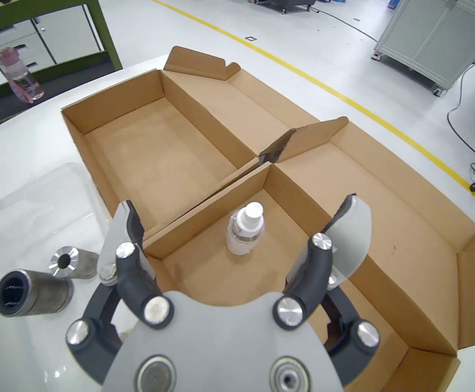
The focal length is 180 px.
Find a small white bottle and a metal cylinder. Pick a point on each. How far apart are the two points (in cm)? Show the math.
Small white bottle: pixel (246, 222), depth ≈ 15.9 cm
Metal cylinder: pixel (69, 261), depth ≈ 21.5 cm
Gap across the image ≈ 22.7 cm
Depth gap = 21.5 - 15.9 = 5.6 cm
Total distance = sqrt(gap across the image^2 + depth gap^2) = sqrt(22.7^2 + 5.6^2) = 23.4 cm
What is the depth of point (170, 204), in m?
0.298
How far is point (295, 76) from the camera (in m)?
1.631
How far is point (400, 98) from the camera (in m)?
1.550
